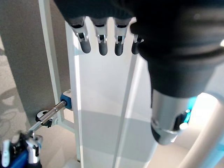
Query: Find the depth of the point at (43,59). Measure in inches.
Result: about 24 in
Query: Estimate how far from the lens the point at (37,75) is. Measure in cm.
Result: about 60 cm
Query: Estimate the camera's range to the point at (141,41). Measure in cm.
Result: about 14 cm
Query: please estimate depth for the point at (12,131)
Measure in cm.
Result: about 56 cm
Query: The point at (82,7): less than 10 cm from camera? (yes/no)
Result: yes
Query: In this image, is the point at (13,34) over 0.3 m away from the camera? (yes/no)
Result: yes
